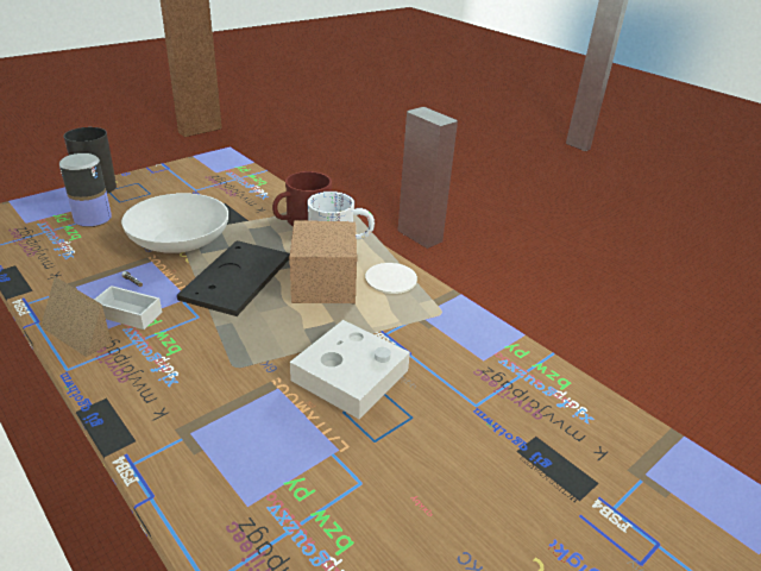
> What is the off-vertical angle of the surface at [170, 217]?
55 deg
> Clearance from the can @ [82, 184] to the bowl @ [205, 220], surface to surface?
7.0 centimeters
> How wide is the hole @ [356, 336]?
2.1 centimeters
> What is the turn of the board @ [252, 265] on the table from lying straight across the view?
70 deg
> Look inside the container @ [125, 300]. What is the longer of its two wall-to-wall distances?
8.2 centimeters
